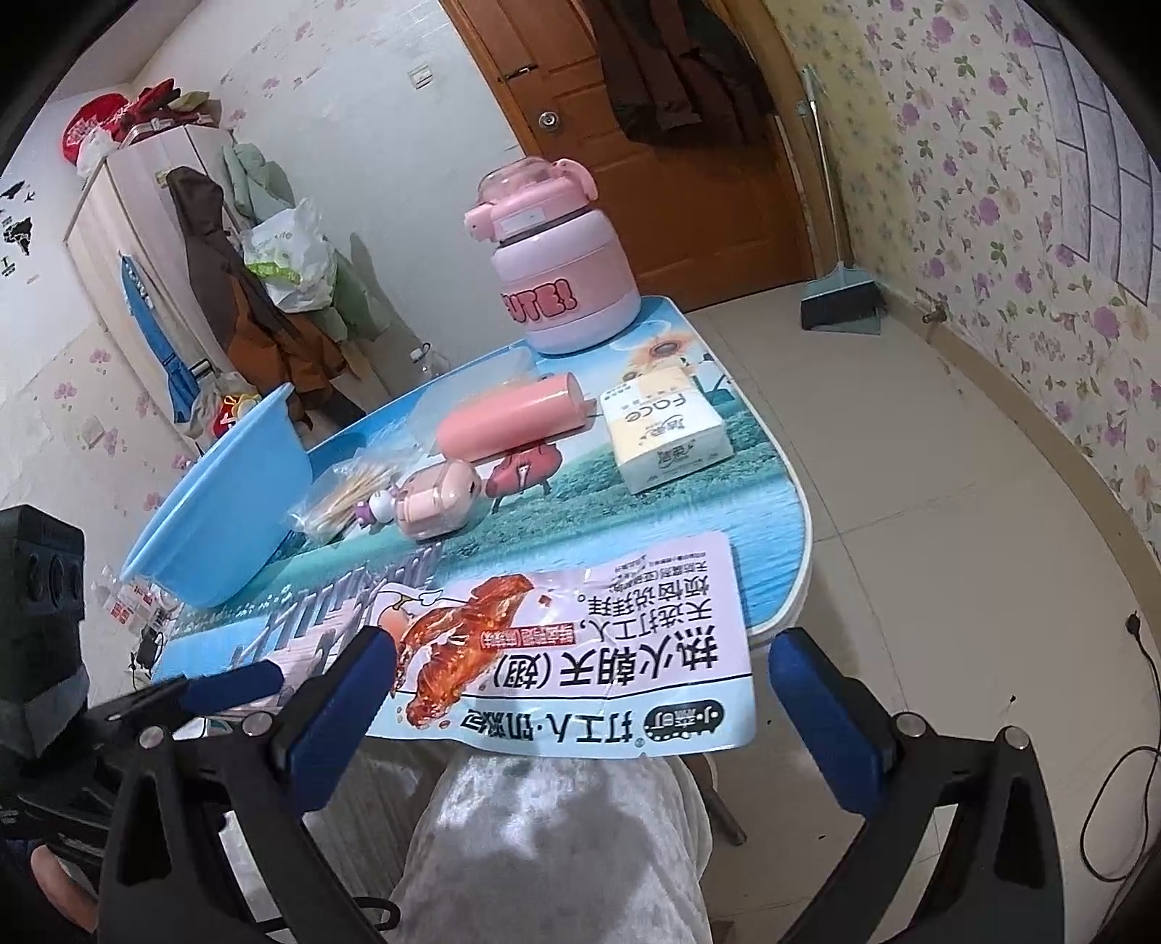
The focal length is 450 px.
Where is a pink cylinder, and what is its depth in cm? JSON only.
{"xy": [509, 425], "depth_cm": 24.7}
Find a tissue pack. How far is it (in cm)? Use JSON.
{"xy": [665, 429], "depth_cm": 18.2}
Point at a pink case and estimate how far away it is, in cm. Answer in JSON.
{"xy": [443, 502], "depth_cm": 21.1}
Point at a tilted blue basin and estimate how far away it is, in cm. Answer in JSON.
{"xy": [226, 502], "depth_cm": 25.2}
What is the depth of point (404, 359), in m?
1.751
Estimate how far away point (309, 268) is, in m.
1.028
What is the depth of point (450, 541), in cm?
22.2
